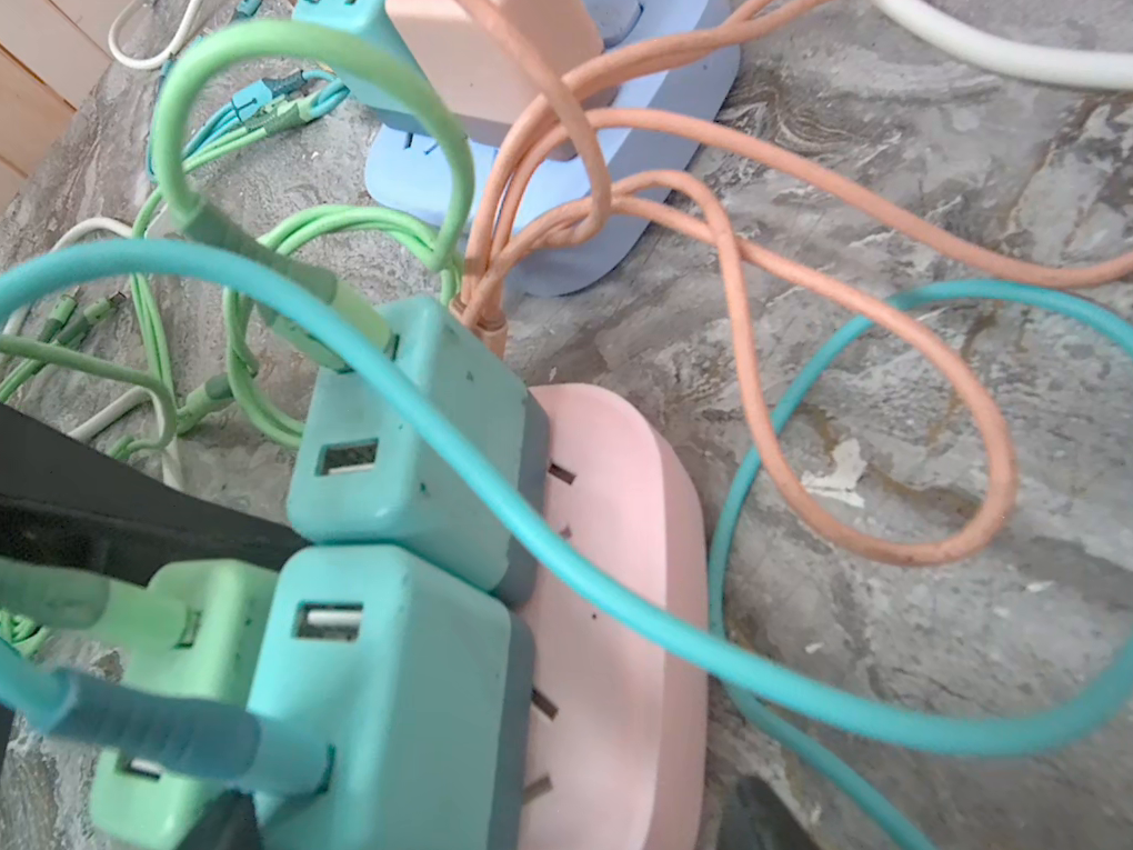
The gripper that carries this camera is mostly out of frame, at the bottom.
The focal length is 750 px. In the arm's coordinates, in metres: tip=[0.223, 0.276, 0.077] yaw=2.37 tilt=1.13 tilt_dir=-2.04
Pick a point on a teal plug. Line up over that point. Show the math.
Teal plug: at (401, 661)
Where the gripper would land: (572, 840)
Gap right in the image: about -0.005 m
Gap up in the image: about 0.018 m
Image right, in the arm's axes = (cos(yaw), sin(yaw)) = (cos(2.37), sin(2.37)) = (-0.717, 0.697)
Image up, in the arm's axes = (-sin(yaw), cos(yaw)) = (-0.697, -0.717)
Move = gap right * image right + gap up * image up = -0.005 * (-0.717, 0.697) + 0.018 * (-0.697, -0.717) = (-0.009, -0.016) m
Goal = tip + move = (0.223, 0.276) + (-0.009, -0.016) = (0.214, 0.260) m
Distance to move = sqrt((-0.009)^2 + (-0.016)^2) = 0.018 m
Already lined up (within 0.02 m)? 0.018 < 0.02, so yes
